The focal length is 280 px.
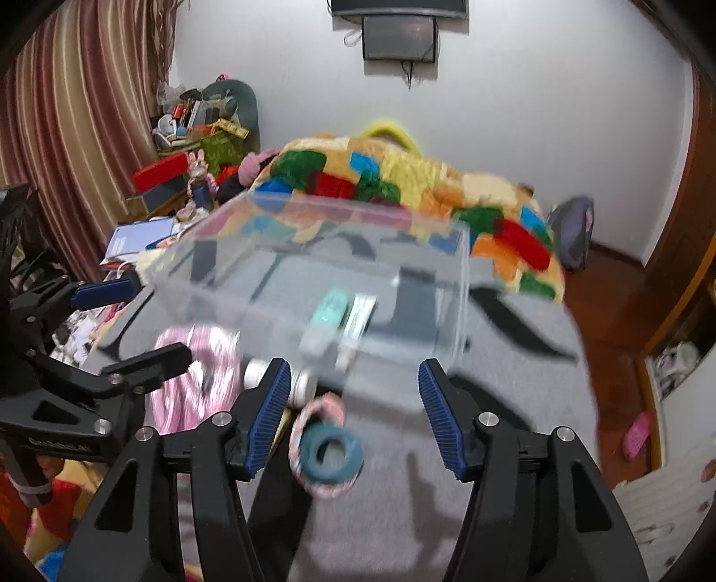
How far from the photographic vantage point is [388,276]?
11.81 inches

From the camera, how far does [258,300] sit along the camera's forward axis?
0.901ft

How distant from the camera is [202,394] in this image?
0.544 ft

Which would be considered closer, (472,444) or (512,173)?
(472,444)

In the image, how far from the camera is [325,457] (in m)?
0.17

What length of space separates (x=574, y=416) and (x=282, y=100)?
6.444 feet

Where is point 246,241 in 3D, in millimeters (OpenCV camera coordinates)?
(-129, -69, 319)

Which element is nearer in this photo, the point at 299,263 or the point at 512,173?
the point at 299,263

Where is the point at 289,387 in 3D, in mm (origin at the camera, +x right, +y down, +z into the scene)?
(-26, 38, 112)

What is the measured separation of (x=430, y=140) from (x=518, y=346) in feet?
5.15

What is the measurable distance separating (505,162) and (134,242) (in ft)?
6.18

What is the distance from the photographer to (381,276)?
0.984 ft

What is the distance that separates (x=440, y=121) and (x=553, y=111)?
723 mm

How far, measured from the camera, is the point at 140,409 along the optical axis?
0.18 meters

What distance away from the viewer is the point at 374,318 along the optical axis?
258 mm

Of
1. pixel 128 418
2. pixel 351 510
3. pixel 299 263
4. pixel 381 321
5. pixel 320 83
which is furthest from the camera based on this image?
pixel 320 83

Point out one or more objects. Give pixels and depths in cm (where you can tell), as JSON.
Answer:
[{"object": "pink-white ring", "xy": [300, 430]}, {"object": "white tube", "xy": [360, 315], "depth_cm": 24.3}, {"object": "clear plastic box", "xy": [456, 286]}, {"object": "mint green tube", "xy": [329, 313], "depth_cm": 24.2}, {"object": "teal tape roll", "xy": [331, 456], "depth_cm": 16.7}, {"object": "small white jar", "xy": [259, 374]}]

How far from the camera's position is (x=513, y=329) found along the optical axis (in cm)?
24.2
